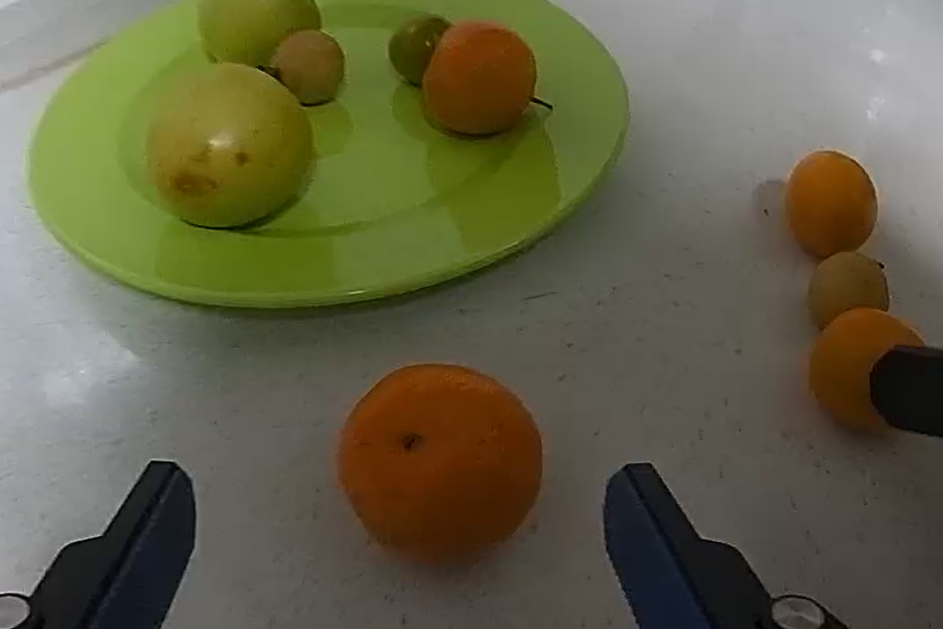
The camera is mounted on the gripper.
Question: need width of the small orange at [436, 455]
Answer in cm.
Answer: 4.1 cm

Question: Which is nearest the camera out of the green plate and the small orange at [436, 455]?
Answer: the small orange

